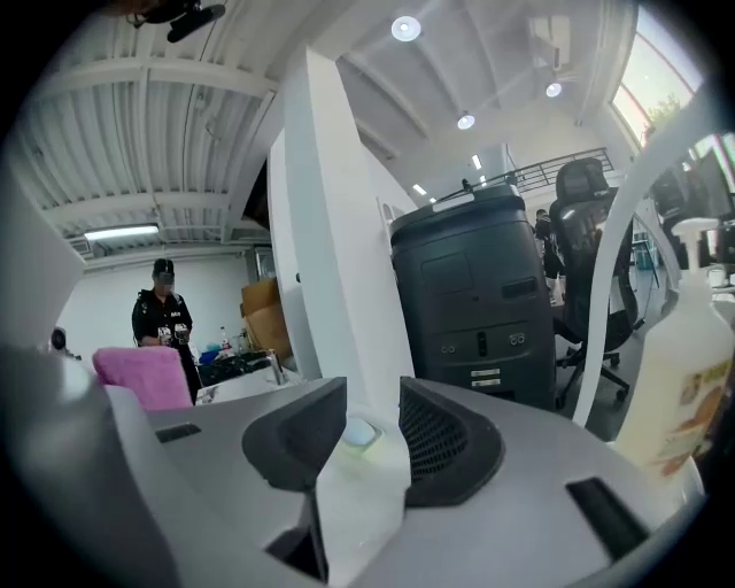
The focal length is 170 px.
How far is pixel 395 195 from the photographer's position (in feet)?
7.945

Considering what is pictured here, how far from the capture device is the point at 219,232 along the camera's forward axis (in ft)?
8.402

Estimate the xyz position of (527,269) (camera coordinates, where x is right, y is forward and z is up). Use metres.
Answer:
(0.492, 0.423, 0.072)

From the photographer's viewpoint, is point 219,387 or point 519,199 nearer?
point 519,199

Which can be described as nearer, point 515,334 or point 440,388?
point 440,388

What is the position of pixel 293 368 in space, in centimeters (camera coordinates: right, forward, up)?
(-64.8, 136.7, -65.5)

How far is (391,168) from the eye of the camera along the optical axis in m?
5.020

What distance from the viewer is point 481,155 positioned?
379.6 cm

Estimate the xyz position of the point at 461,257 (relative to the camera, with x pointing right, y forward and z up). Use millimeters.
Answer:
(295, 510, 111)

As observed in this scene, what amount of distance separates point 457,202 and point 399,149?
581.6 centimetres

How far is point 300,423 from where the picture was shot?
6.4cm

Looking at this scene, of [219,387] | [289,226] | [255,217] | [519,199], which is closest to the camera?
[519,199]

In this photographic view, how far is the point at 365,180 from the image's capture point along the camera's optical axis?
22.34 inches

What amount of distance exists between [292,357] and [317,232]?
1.299 m

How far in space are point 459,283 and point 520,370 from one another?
1.200ft

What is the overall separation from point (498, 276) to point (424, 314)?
275 mm

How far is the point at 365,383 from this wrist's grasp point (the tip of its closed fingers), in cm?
35.3

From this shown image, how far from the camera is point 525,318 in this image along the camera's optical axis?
430mm

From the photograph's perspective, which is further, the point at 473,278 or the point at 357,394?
the point at 473,278

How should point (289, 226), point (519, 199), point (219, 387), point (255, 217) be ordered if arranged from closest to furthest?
1. point (519, 199)
2. point (219, 387)
3. point (289, 226)
4. point (255, 217)

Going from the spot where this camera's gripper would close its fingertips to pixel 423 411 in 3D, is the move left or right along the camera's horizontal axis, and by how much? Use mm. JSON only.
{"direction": "right", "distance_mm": 36}

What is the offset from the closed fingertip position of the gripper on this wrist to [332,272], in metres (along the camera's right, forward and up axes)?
(-0.083, 0.323, 0.103)

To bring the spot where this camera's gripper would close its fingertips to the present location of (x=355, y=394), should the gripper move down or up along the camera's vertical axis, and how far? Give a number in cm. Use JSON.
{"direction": "down", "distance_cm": 22.9}

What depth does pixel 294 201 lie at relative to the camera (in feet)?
1.689

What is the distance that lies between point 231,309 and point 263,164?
2.835 metres

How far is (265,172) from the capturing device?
64.66 inches

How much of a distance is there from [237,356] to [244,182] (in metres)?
1.895
